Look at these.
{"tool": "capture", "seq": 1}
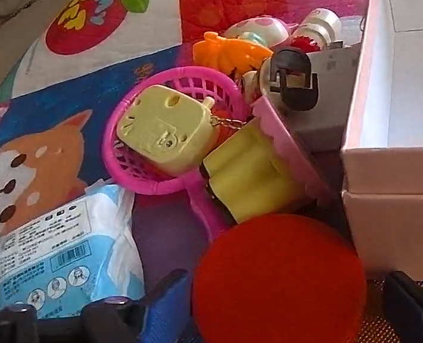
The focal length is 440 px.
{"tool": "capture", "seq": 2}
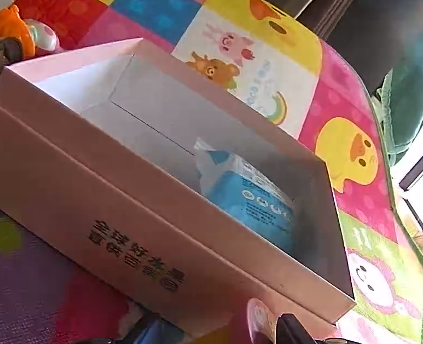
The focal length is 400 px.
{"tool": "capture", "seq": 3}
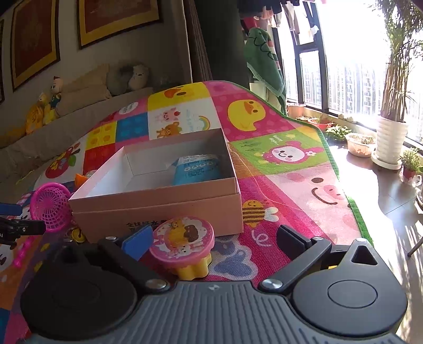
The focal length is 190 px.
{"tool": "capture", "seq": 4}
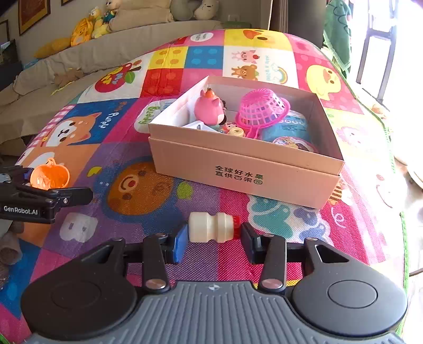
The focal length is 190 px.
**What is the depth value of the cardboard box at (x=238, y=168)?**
About 19.2cm.

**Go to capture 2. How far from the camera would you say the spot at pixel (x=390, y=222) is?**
That's 57.0cm.

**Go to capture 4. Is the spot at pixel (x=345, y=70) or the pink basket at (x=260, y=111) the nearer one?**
I'd say the pink basket at (x=260, y=111).

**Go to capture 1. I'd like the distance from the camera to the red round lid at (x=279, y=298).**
Estimated at 12.9cm.

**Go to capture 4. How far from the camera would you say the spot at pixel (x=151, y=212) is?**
Roughly 19.7cm.

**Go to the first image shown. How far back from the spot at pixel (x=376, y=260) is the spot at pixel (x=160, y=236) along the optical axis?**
Roughly 8.0cm farther from the camera.

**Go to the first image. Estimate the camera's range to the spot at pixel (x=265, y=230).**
The depth is 14.5cm.

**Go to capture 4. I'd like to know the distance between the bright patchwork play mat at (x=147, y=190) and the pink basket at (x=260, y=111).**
My estimate is 17.5cm.

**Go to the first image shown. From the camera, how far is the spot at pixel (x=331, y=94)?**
Estimated at 23.2cm.

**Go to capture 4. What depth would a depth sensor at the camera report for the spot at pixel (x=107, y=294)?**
That's 4.6cm.

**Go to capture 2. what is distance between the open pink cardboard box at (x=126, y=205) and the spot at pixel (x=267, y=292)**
They're about 7.4cm apart.

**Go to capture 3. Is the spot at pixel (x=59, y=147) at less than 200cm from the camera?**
yep

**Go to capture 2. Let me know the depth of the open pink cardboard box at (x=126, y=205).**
That's 17.5cm.

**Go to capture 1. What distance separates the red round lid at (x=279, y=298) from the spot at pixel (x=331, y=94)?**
Just about 13.8cm.

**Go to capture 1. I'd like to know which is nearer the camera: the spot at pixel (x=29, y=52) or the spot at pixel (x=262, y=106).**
It looks like the spot at pixel (x=262, y=106) is nearer.

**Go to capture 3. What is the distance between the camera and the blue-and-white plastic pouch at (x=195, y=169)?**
Maybe 26.3cm.

